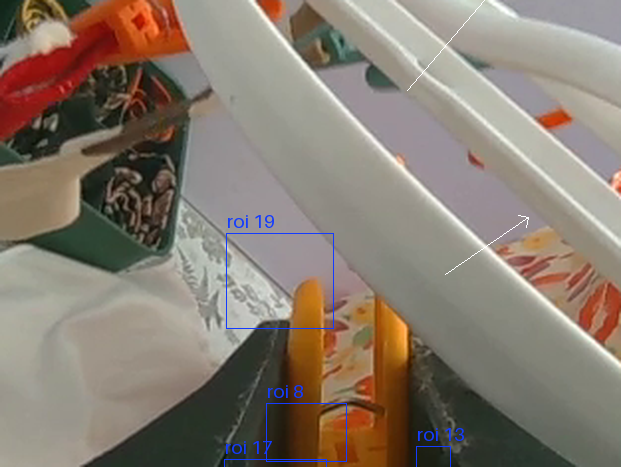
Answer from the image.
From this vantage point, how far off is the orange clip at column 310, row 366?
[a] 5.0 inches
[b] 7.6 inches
[a] 5.0 inches
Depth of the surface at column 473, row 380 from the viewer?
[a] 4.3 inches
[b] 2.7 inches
[a] 4.3 inches
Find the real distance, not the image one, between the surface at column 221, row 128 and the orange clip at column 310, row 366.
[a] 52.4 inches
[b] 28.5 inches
[b] 28.5 inches
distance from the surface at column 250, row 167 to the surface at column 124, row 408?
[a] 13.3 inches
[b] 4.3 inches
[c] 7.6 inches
[a] 13.3 inches
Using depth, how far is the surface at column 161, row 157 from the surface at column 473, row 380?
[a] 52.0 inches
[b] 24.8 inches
[b] 24.8 inches
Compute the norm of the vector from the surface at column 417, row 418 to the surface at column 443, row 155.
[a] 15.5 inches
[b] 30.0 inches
[b] 30.0 inches
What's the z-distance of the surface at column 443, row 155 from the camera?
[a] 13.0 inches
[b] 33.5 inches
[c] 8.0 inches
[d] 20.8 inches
[b] 33.5 inches
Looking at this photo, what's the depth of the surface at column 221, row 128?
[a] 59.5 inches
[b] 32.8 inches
[b] 32.8 inches
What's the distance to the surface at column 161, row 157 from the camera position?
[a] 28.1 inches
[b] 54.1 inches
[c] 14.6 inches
[a] 28.1 inches
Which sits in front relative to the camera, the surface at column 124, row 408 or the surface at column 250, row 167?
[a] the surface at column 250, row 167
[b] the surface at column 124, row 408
[b] the surface at column 124, row 408
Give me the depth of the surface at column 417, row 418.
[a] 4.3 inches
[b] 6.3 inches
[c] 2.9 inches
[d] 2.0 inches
[a] 4.3 inches
